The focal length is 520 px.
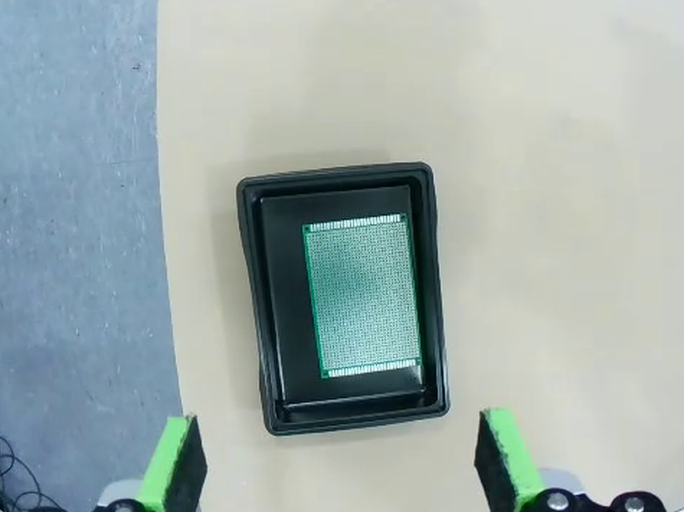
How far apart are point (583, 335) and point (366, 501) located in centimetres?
23.6

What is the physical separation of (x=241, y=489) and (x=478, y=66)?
1.316 ft

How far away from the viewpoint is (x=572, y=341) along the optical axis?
0.414 meters

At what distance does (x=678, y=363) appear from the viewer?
1.397 feet

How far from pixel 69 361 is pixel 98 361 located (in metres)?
0.089

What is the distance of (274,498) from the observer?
0.402 metres

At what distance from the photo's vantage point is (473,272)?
0.403 metres

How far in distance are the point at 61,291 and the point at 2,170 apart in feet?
1.247

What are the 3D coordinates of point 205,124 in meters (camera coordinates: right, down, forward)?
(-0.105, -0.101, 0.380)

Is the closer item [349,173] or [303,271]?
[349,173]

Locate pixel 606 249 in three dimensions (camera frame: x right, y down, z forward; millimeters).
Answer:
(230, -6, 411)

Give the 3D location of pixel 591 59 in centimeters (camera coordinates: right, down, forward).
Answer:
(22.0, -17.4, 40.0)

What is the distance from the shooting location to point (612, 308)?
415 millimetres

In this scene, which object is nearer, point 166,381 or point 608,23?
point 608,23

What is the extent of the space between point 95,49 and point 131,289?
2.122 ft

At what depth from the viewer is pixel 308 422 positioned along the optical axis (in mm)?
373

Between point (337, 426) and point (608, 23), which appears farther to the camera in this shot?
point (608, 23)

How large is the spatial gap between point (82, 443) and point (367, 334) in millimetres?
1244

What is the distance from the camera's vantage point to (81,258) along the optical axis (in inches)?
48.68

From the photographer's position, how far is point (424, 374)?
398 millimetres

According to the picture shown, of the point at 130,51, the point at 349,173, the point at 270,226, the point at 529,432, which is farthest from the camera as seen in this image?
the point at 130,51

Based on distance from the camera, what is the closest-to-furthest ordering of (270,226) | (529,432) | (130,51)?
1. (270,226)
2. (529,432)
3. (130,51)

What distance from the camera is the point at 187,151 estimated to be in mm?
380
